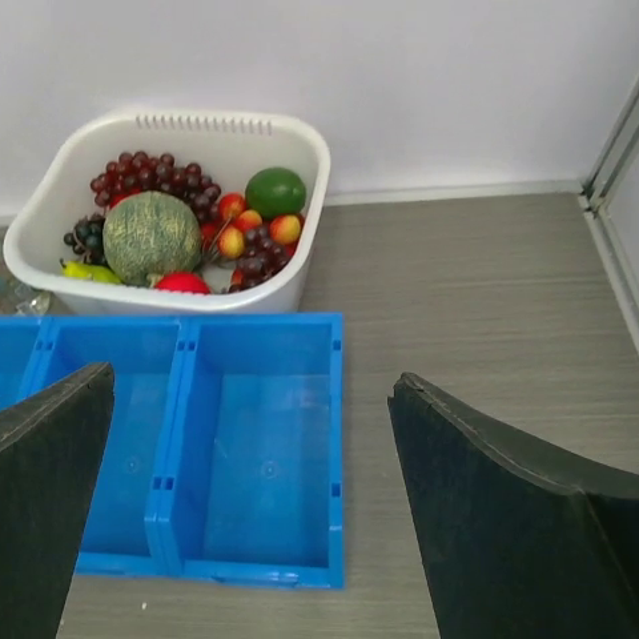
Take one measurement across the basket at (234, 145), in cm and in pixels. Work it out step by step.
Real span ≈ 34.8 cm
Opposite edges: (20, 213), (320, 213)
Apparent span = 320 - 20 = 300 px
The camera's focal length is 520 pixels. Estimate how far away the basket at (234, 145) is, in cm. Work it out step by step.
Distance = focal length * real span / apparent span = 520 * 34.8 / 300 = 60.3 cm
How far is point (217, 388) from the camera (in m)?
0.59
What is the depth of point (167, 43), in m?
0.59
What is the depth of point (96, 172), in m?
0.69
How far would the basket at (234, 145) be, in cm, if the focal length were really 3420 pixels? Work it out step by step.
Distance = focal length * real span / apparent span = 3420 * 34.8 / 300 = 396.7 cm
